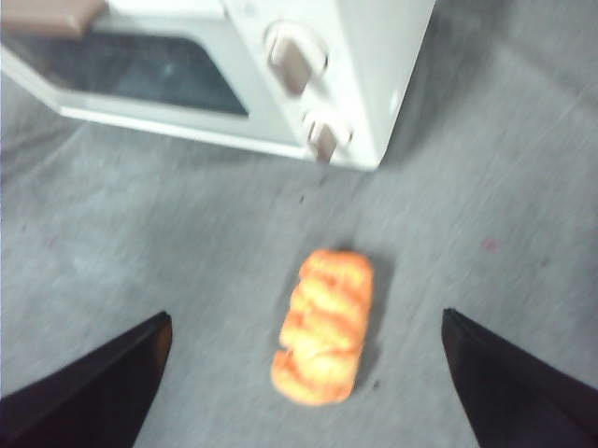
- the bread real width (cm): 5.9
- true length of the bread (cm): 11.0
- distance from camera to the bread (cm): 29.1
